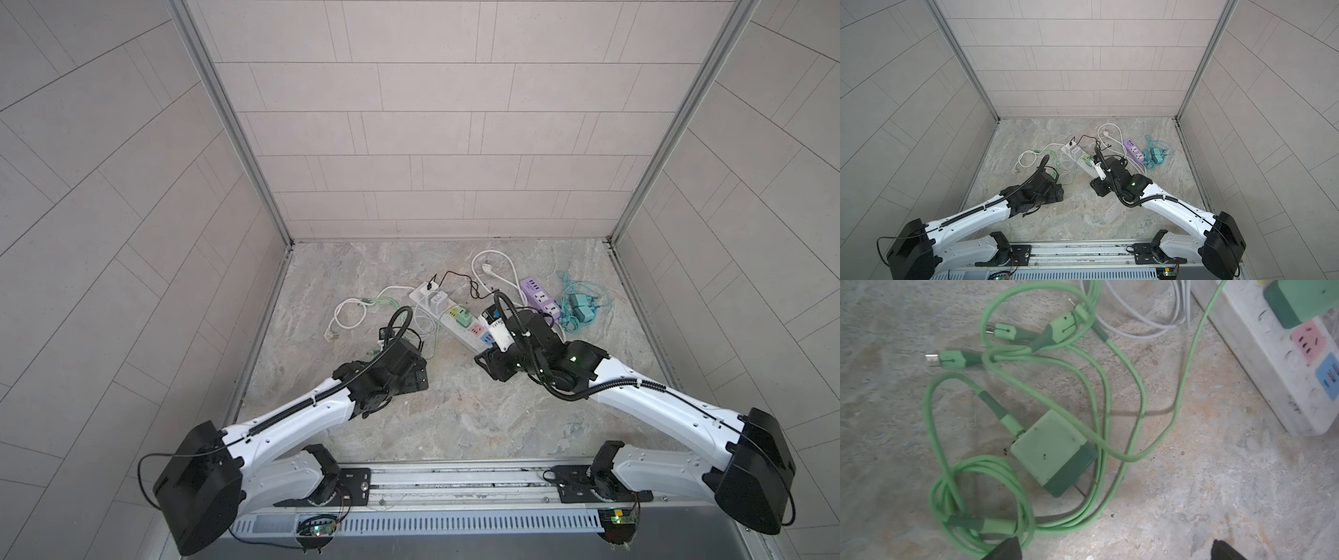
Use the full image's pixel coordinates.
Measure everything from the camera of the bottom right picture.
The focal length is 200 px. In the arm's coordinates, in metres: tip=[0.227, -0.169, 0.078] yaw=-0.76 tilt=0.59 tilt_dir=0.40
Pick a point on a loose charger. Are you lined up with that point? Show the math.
Loose charger: pixel (1051, 451)
Going straight down, the gripper lands at: (1089, 505)
Offset right in the picture ~ -0.029 m
Offset up in the picture ~ 0.041 m
Picture right, in the arm's axes = (cos(yaw), sin(yaw)) = (cos(-0.76), sin(-0.76)) = (0.725, -0.689)
Picture up, in the arm's axes = (-sin(yaw), cos(yaw)) = (0.689, 0.725)
Move = offset right * picture right + offset up * picture up = -0.029 * (0.725, -0.689) + 0.041 * (0.689, 0.725) = (0.007, 0.050) m
Goal = tip + move = (0.227, -0.169) + (0.007, 0.050) = (0.234, -0.119) m
Length of the move = sqrt(0.007**2 + 0.050**2) = 0.050 m
Lined up (within 0.02 m)? 0.050 >= 0.02, so no
